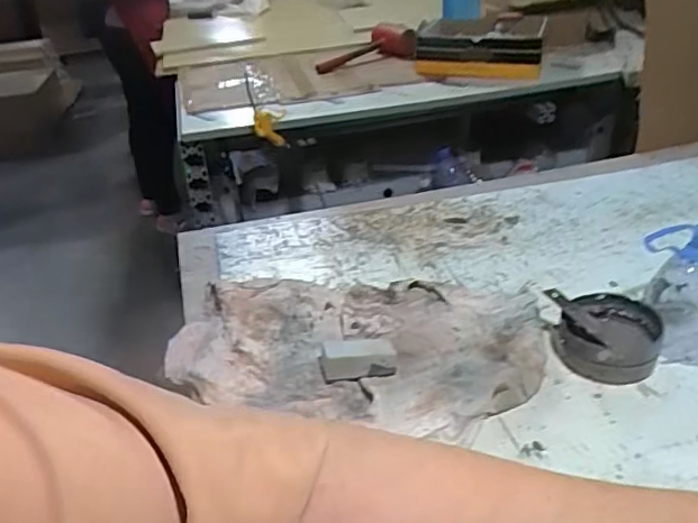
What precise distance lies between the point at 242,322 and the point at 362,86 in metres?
1.148

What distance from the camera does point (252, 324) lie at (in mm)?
698

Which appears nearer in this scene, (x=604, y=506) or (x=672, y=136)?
(x=604, y=506)

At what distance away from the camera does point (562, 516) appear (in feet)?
0.812

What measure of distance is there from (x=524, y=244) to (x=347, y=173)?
1.274 meters

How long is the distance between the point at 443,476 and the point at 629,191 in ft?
2.611

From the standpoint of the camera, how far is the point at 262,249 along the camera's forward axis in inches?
34.66

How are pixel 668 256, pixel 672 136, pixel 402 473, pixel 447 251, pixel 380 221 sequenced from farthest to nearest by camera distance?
pixel 672 136, pixel 380 221, pixel 447 251, pixel 668 256, pixel 402 473

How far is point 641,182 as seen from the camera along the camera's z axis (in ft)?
3.113

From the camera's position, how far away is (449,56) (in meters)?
1.612

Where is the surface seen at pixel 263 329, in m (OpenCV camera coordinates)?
(-0.095, 0.076, 0.696)

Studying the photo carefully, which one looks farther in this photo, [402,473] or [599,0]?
[599,0]

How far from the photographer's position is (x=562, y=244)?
842 millimetres

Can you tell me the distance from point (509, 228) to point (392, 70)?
3.215 feet

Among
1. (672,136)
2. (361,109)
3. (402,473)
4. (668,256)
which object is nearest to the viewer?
(402,473)

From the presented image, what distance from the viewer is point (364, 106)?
1.568 metres

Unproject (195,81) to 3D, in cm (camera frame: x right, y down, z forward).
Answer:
(-55.2, -64.7, 222.9)

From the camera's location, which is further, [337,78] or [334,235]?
[337,78]

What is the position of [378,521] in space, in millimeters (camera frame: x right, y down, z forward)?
(11, 95, 231)

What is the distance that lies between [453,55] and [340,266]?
0.968 metres

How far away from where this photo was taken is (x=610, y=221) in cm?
88.1

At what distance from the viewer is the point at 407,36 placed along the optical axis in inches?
72.82

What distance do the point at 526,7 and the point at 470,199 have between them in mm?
944
